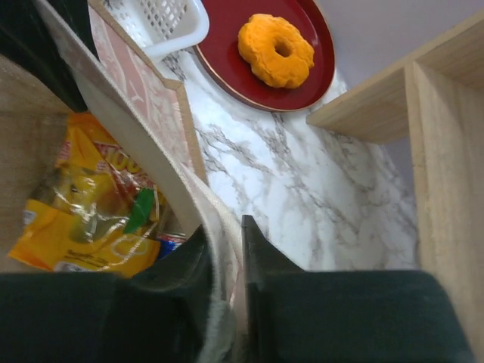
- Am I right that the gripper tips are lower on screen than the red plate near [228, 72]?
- Yes.
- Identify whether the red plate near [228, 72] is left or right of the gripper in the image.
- Hmm, left.
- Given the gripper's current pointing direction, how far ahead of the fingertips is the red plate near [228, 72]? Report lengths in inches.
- Still 14.7 in.
